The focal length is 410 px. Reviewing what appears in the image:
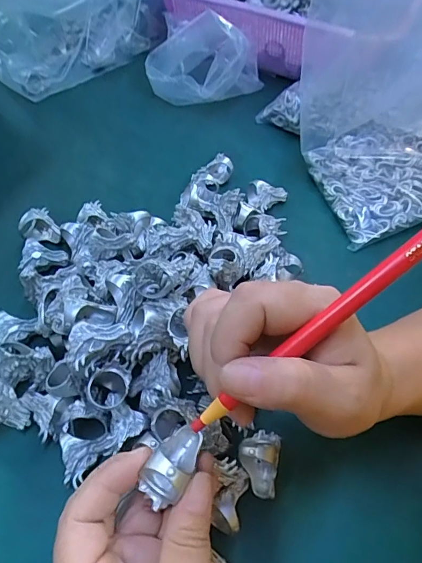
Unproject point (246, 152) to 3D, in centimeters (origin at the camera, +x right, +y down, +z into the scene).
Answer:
(3.9, -14.0, 45.9)

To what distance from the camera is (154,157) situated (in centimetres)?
46.1

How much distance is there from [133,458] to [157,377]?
0.08 m

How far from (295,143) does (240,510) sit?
0.36m

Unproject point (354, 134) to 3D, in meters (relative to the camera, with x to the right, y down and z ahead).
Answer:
(0.141, -0.144, 0.417)

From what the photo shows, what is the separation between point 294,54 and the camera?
1.597 feet

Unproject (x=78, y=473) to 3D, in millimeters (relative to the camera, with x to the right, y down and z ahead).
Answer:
(-83, 120, 250)

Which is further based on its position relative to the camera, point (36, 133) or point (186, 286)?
point (36, 133)

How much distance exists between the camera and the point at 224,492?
238 mm

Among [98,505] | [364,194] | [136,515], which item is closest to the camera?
[98,505]

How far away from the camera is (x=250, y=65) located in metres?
0.52

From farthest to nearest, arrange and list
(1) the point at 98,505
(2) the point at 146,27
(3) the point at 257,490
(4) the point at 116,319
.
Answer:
(2) the point at 146,27 → (4) the point at 116,319 → (3) the point at 257,490 → (1) the point at 98,505

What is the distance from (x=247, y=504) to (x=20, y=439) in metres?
0.15

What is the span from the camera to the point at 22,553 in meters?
0.24

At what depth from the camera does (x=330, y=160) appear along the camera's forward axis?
1.360 feet

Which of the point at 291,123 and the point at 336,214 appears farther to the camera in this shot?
the point at 291,123

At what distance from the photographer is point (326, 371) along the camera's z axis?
165mm

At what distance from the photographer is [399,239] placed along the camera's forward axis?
384 mm

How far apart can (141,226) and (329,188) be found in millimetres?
187

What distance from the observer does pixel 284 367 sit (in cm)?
16.0

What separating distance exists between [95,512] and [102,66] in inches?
21.21

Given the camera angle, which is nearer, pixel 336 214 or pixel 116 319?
pixel 116 319

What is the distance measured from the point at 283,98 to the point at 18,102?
1.013 ft
